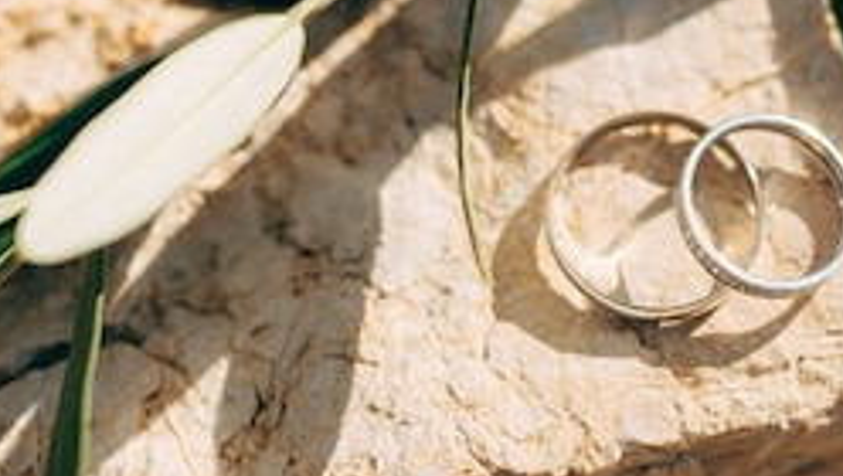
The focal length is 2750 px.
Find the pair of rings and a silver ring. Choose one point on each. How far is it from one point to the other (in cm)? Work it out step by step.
Pair of rings: at (695, 215), depth ≈ 25.8 cm
Silver ring: at (695, 161), depth ≈ 26.2 cm
Difference across the image ≈ 0.5 cm
Depth difference = 26.2 - 25.8 = 0.4 cm
Distance = √(difference across the image² + depth difference²) = √(0.5² + 0.4²) = 0.6 cm
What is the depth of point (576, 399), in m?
0.260
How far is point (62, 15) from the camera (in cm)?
28.2
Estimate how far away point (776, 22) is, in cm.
27.4
